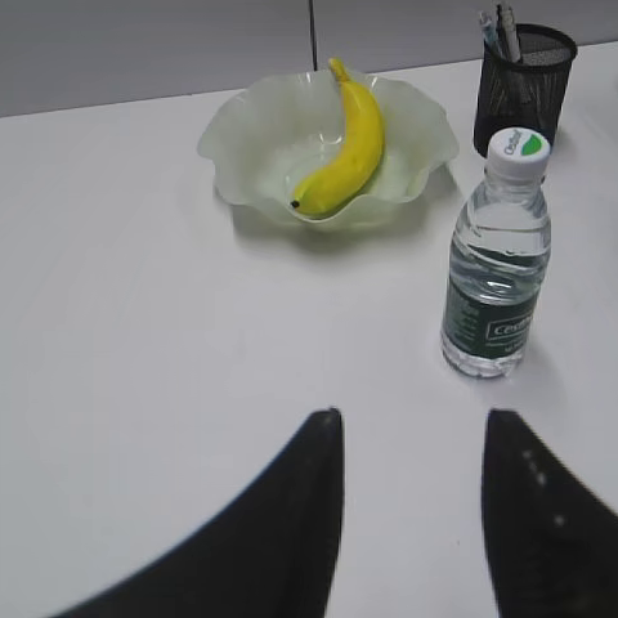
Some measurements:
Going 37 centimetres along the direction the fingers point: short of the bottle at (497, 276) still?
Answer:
no
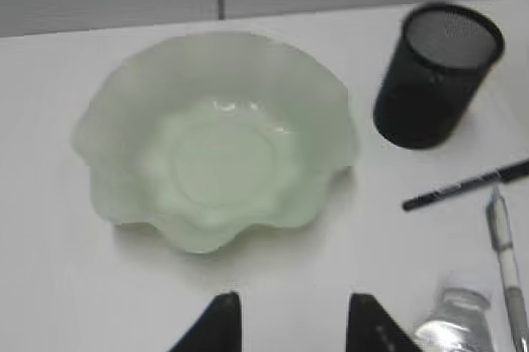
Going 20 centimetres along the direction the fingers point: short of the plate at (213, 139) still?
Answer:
yes
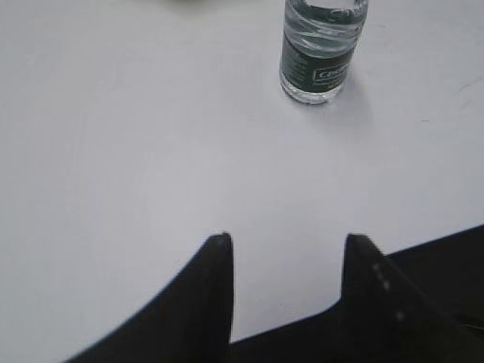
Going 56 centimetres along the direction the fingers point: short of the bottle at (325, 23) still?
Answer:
no
